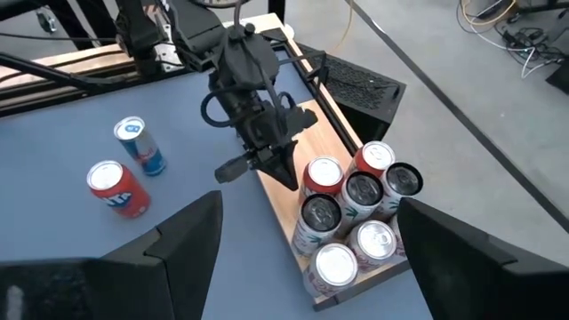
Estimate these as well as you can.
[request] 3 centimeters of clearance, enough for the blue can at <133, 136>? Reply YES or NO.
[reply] NO.
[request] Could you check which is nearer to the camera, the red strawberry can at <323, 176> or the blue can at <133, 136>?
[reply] Should be the red strawberry can.
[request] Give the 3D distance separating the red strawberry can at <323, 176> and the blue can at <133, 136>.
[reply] About 0.336 meters apart.
